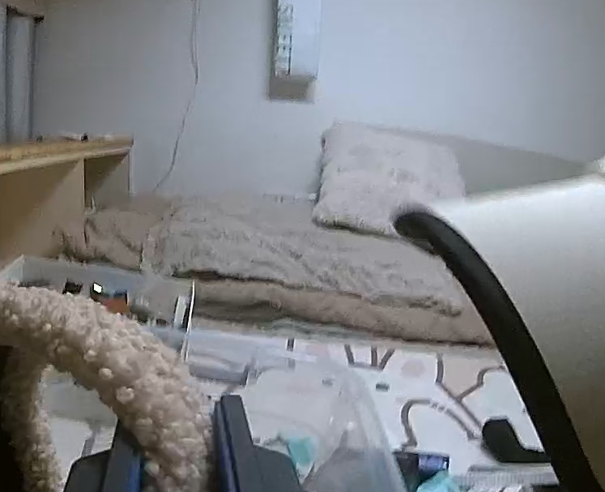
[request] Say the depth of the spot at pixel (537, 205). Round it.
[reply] 14 cm.
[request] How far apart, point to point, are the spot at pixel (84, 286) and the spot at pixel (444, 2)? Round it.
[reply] 122 cm.
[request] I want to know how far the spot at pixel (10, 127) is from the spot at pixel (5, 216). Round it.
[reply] 32 cm.
